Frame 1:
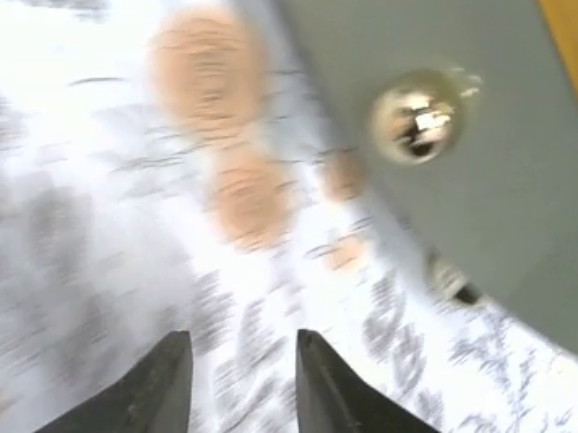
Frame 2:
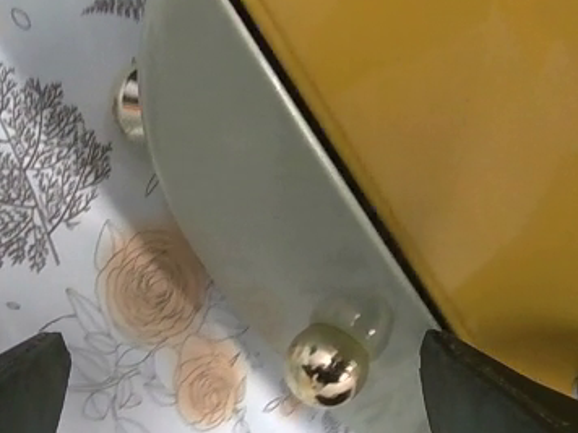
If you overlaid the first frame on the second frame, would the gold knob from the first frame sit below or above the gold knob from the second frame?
above

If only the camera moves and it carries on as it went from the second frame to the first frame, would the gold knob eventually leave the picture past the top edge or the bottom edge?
the top edge

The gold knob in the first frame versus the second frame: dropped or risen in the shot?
risen

